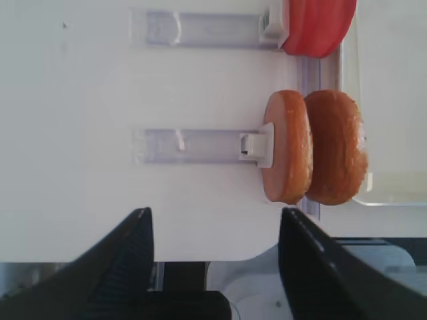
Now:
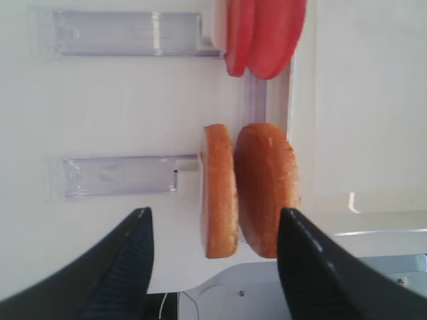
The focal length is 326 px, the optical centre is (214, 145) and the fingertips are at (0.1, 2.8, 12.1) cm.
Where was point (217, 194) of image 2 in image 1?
[295, 130]
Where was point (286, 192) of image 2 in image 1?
[354, 131]
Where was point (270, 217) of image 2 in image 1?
[339, 155]
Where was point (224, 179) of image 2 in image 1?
[300, 118]
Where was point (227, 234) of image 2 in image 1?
[304, 166]
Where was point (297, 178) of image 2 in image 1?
[361, 121]
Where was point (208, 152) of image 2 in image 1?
[283, 101]
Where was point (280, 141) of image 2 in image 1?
[343, 95]
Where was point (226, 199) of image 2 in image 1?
[303, 134]
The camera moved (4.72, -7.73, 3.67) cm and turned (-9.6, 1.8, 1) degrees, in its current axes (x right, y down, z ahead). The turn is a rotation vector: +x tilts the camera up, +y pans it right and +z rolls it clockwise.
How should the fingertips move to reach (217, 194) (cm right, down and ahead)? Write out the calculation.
Match in image 1: (295, 130)
Lens distortion: small
Without the rotation = (295, 130) rotated by (9.6, -1.8, -1) degrees = (285, 73)
Disparity in y = 73 - 194 = -121 px
Pixels from centre = 73 - 145 = -72 px
Depth = (focal length × move down - pixels from centre × move ahead) / disparity = (326 × (-7.73) - (-72) × 3.67) / (-121) = (-2519.98 - (-264.24)) / (-121) = -2255.74 / (-121) = 18.6 cm
Right of the camera = (x - centre x) × depth / focal length = (217 - 214) × 18.6 / 326 = 0.2 cm
Down from the camera = (y - centre y) × depth / focal length = (194 - 145) × 18.6 / 326 = 2.8 cm
Offset = (right, down, depth) - fingertips = (0.2, 2.8, 18.6) - (0.1, 2.8, 12.1) = (0.1, 0.0, 6.5) cm
Between the fingers? no
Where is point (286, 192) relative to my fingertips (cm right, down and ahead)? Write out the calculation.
Match in image 1: (354, 131)
Lens distortion: small
Without the rotation = (354, 131) rotated by (9.6, -1.8, -1) degrees = (344, 73)
Disparity in y = 73 - 192 = -119 px
Pixels from centre = 73 - 145 = -72 px
Depth = (focal length × move down - pixels from centre × move ahead) / disparity = (326 × (-7.73) - (-72) × 3.67) / (-119) = (-2519.98 - (-264.24)) / (-119) = -2255.74 / (-119) = 19.0 cm
Right of the camera = (x - centre x) × depth / focal length = (286 - 214) × 19.0 / 326 = 4.2 cm
Down from the camera = (y - centre y) × depth / focal length = (192 - 145) × 19.0 / 326 = 2.7 cm
Offset = (right, down, depth) - fingertips = (4.2, 2.7, 19.0) - (0.1, 2.8, 12.1) = (4.1, -0.1, 6.9) cm
Between the fingers? no
